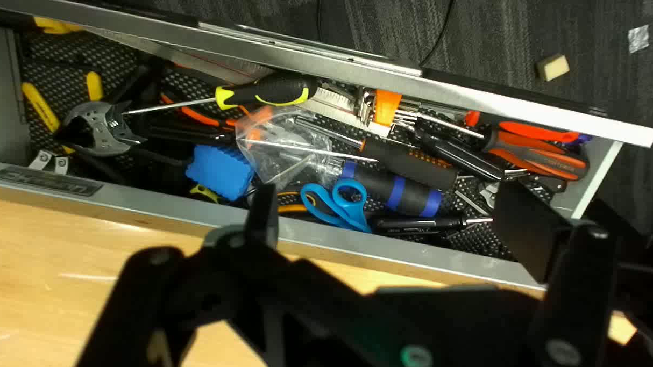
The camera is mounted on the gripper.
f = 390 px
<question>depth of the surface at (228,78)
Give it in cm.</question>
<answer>39.2 centimeters</answer>
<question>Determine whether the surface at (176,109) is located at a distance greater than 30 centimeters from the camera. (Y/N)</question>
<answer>Y</answer>
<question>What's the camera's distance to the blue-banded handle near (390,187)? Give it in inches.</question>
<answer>16.9 inches</answer>
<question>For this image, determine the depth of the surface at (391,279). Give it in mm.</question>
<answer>386 millimeters</answer>
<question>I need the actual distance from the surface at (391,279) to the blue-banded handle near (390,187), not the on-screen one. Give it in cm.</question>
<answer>10.0 centimeters</answer>
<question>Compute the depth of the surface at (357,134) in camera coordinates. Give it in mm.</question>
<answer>421 millimeters</answer>
